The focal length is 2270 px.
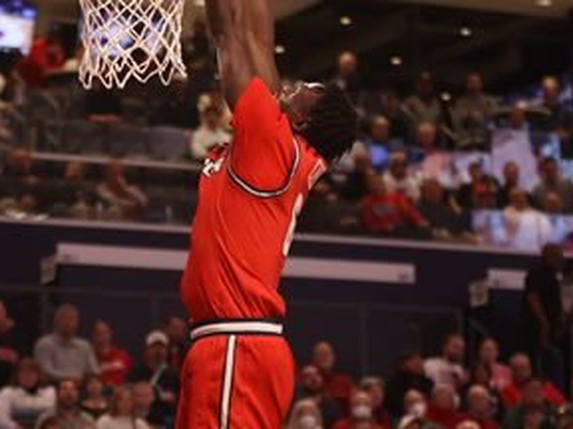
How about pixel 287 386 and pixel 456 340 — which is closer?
pixel 287 386

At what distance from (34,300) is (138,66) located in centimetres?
1372

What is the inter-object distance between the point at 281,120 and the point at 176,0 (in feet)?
6.81

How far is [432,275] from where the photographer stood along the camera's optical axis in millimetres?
26324

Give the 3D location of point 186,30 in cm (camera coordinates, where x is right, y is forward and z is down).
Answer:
(-121, 2746, -222)

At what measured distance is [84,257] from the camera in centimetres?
2415

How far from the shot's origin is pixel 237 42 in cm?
755

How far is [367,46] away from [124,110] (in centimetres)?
920

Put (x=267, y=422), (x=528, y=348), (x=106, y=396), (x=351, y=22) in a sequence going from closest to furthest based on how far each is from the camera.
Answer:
(x=267, y=422)
(x=106, y=396)
(x=528, y=348)
(x=351, y=22)

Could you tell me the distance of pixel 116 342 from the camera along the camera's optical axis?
78.5 feet

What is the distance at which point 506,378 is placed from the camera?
23.7m

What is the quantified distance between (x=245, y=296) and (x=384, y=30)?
2613cm

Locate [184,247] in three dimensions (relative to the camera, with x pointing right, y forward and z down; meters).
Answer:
(-1.13, 24.98, 0.36)

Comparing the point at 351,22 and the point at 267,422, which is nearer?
the point at 267,422

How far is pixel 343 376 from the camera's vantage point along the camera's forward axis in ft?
74.1

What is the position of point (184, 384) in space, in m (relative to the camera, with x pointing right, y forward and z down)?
(-0.34, 7.59, 0.57)

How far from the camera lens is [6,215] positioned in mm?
23979

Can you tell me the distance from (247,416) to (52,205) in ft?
55.2

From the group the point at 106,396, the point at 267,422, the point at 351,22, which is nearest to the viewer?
the point at 267,422

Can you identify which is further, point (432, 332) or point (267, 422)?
point (432, 332)

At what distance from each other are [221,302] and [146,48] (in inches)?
73.1

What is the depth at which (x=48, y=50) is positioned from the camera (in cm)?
2677

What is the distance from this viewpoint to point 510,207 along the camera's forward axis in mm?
26823
